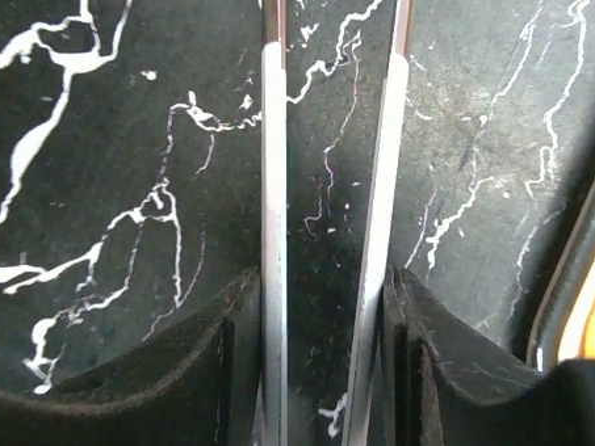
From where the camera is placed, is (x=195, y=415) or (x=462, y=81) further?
(x=462, y=81)

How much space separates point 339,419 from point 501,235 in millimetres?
80

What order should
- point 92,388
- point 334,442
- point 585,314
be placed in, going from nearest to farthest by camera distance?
point 92,388
point 585,314
point 334,442

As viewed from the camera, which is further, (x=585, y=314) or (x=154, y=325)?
(x=154, y=325)

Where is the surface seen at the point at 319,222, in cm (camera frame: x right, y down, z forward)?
(0.8, 0.0, 18.3)

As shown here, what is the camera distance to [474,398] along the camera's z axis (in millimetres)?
57

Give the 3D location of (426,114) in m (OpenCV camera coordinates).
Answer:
(0.040, -0.034, 0.175)

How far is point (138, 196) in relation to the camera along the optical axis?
0.623ft

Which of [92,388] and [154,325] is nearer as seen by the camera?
[92,388]

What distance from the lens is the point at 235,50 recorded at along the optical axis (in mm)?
181

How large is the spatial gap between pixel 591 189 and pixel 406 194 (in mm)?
58

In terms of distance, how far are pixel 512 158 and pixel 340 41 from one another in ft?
0.21

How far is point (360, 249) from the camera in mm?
181

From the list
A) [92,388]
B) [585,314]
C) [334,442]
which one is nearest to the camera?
[92,388]

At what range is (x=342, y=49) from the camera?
17.7cm

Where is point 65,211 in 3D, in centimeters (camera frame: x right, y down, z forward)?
(-7.5, -0.4, 19.4)

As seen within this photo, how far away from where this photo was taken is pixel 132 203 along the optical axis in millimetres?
190

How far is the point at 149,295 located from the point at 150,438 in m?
0.13

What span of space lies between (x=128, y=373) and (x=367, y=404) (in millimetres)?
111

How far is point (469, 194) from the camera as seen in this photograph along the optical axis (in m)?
0.17

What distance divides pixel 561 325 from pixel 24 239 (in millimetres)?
173

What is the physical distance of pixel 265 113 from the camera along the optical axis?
181 mm

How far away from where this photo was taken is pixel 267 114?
181mm
